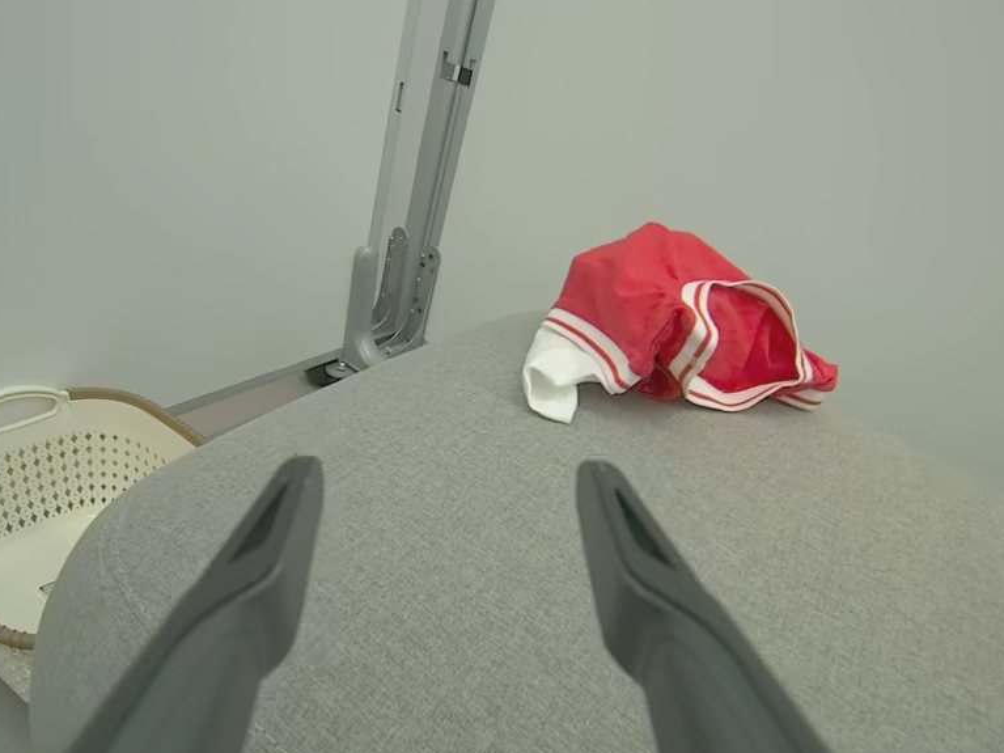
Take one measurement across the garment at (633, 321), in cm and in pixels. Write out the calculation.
Real size ≈ 18.3 cm
Opposite edges: (540, 326), (793, 313)
Size in pixels = √((793 − 540)² + (326 − 313)²) = 253 px
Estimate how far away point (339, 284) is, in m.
0.944
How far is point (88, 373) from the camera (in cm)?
67.9
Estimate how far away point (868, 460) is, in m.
0.415
